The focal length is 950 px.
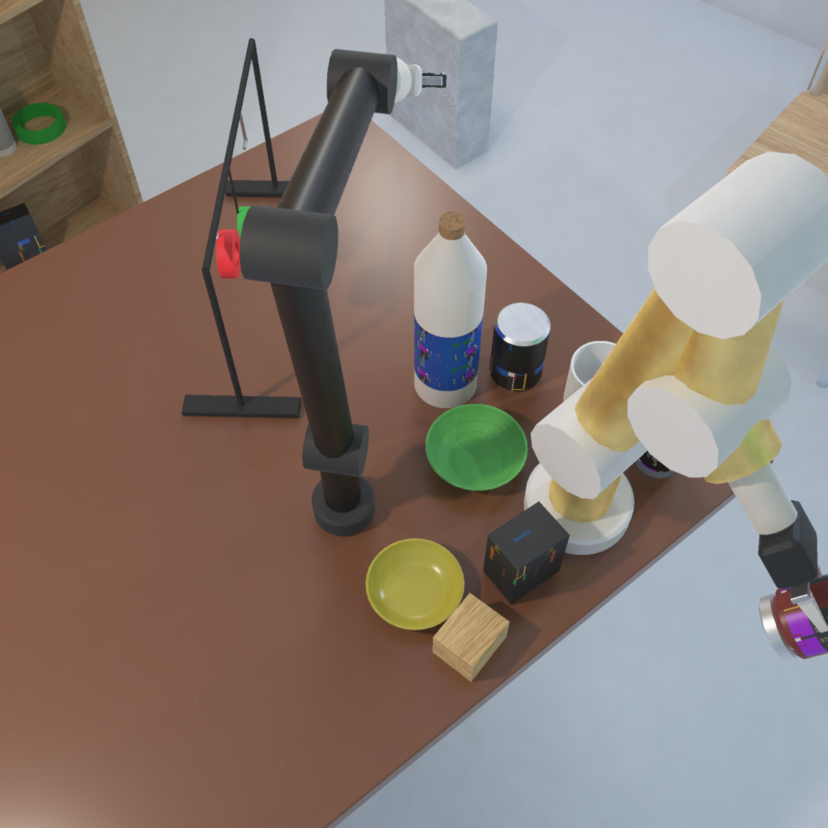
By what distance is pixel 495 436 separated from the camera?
4.189 ft

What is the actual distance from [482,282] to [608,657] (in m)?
1.136

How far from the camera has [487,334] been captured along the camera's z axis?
138.7cm

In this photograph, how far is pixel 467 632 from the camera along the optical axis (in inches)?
42.58

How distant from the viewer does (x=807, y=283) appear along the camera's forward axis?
2.578m

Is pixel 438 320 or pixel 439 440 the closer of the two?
pixel 438 320

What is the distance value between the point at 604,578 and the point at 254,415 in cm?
50.9

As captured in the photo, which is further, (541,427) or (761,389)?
(541,427)

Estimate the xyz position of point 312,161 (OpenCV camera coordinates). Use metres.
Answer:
(-0.088, -0.219, 0.826)

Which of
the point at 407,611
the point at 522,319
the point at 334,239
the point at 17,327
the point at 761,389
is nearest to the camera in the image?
the point at 334,239

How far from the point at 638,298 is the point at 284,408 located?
1.502 meters

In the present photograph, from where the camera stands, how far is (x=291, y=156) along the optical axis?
1.602 m

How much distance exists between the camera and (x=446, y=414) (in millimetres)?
1265

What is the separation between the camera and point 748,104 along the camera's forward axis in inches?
118.02

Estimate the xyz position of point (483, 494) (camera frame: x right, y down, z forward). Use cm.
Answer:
(9.0, 10.5, 123.7)

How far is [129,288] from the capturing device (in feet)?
4.718

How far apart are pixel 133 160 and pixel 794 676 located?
2.266 m

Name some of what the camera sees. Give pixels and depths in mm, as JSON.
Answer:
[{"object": "box", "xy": [525, 552], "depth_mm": 1082}]
